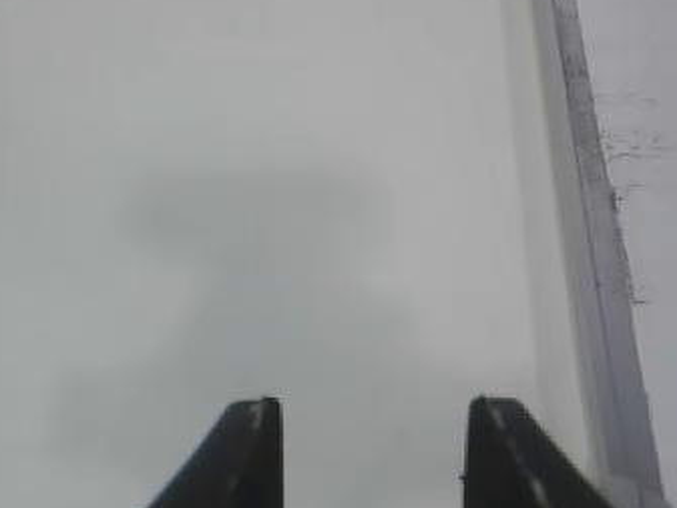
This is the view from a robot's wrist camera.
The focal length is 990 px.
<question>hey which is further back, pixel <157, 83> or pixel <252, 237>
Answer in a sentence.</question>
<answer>As for pixel <157, 83> and pixel <252, 237>, the farther away is pixel <157, 83>.</answer>
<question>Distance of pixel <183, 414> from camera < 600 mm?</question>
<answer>yes</answer>
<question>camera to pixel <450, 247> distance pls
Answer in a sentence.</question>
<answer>Measured from the camera, pixel <450, 247> is 381 mm away.</answer>
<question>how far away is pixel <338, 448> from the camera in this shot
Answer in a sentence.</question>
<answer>Pixel <338, 448> sits 334 mm from the camera.</answer>
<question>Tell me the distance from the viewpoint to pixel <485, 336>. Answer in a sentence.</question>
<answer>Pixel <485, 336> has a depth from the camera of 355 mm.</answer>
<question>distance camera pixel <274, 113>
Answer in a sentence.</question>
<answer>The range from the camera to pixel <274, 113> is 434 mm.</answer>
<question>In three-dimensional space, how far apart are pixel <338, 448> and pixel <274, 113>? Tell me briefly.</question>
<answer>Straight-line distance, pixel <338, 448> to pixel <274, 113>: 164 mm.</answer>
